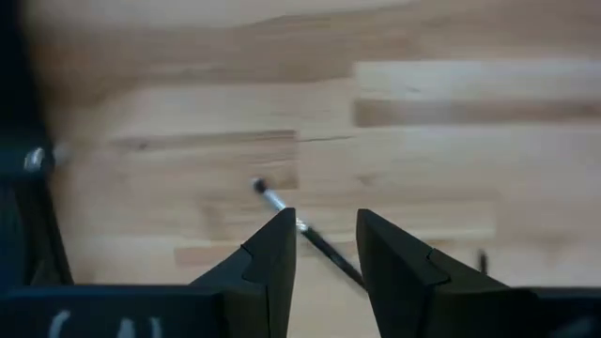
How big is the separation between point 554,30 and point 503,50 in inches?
1.39

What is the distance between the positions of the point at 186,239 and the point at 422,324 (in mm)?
213

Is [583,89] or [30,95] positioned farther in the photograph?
[583,89]

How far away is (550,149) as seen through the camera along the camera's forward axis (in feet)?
0.761

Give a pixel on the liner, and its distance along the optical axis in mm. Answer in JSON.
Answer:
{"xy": [305, 230], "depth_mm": 241}

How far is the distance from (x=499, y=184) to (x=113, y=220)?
302mm

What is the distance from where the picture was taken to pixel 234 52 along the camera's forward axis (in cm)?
20.1

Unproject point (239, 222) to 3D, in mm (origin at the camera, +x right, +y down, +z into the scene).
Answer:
(-49, 39, 237)

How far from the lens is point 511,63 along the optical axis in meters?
0.212

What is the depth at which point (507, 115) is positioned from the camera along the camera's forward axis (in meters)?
0.223

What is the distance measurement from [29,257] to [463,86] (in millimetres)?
329

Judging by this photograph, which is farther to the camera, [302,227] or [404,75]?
[302,227]

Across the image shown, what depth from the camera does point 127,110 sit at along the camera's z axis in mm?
208

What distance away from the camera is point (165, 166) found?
221mm

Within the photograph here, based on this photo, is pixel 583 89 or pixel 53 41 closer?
pixel 53 41

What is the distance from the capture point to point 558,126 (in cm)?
22.7

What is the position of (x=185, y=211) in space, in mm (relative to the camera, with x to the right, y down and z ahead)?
(-90, 30, 232)

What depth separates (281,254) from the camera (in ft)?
0.237
